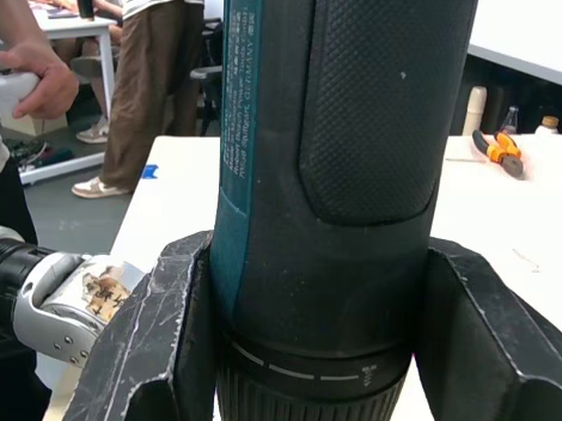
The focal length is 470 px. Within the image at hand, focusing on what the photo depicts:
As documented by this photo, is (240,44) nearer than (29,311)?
Yes

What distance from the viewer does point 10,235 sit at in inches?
11.83

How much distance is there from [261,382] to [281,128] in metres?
0.043

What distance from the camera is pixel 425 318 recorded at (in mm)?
81

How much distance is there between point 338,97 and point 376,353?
43 mm

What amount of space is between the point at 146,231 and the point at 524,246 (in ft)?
1.239

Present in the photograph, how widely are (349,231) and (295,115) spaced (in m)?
0.018

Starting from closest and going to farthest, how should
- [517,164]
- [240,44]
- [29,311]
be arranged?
[240,44], [29,311], [517,164]

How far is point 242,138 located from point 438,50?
29 millimetres

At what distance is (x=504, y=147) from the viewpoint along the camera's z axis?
64.5cm

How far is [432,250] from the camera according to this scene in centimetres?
8.0

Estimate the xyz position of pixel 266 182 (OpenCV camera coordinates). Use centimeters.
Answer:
(-0.2, -0.4, 6.7)

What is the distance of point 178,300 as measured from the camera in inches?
2.63

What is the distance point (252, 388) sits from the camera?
81 mm

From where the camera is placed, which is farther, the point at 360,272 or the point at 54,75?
the point at 54,75

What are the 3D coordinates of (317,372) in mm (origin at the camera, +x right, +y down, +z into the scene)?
(6, 26, 77)

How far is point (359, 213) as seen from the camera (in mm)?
67

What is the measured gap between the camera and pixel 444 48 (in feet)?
0.201

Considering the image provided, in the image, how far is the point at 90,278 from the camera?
26.8cm

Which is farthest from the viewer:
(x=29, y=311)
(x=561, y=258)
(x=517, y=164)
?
(x=517, y=164)

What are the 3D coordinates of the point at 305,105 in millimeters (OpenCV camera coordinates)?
(3, -14, 62)

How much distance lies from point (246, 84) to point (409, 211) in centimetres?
3.0

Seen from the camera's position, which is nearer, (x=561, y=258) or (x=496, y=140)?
(x=561, y=258)
